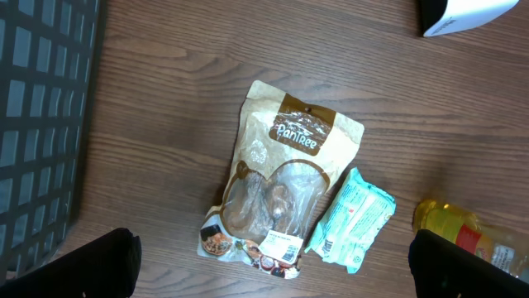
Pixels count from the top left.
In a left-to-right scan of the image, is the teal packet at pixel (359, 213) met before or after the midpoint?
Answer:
after
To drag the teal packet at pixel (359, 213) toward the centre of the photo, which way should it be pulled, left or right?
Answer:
left
